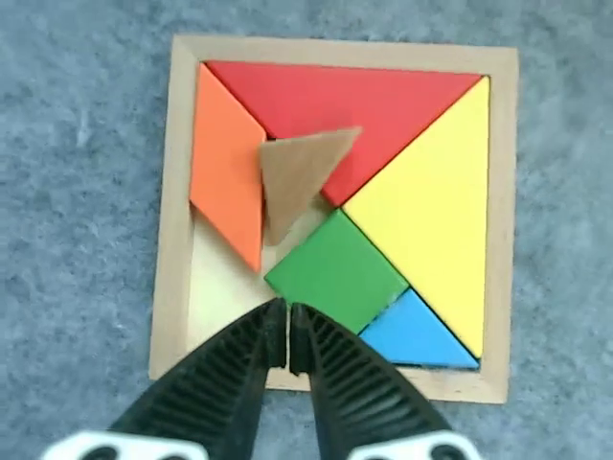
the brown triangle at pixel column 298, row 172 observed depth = 6 inches.
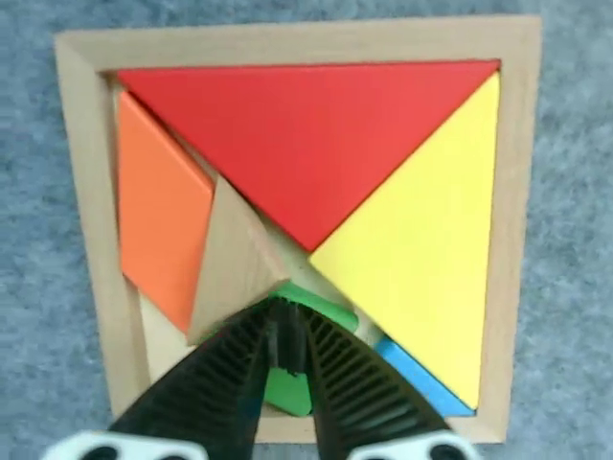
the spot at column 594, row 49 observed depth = 4 inches.
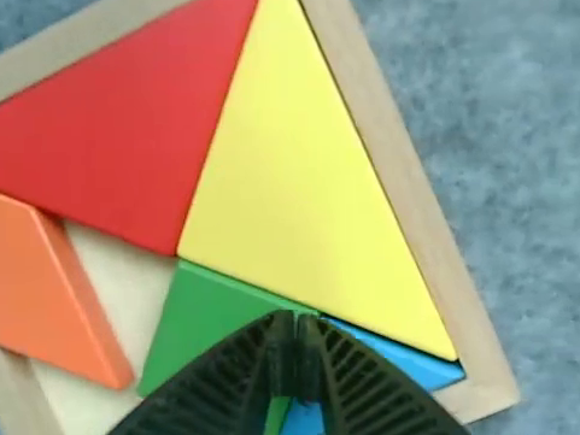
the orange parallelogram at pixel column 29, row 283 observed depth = 5 inches.
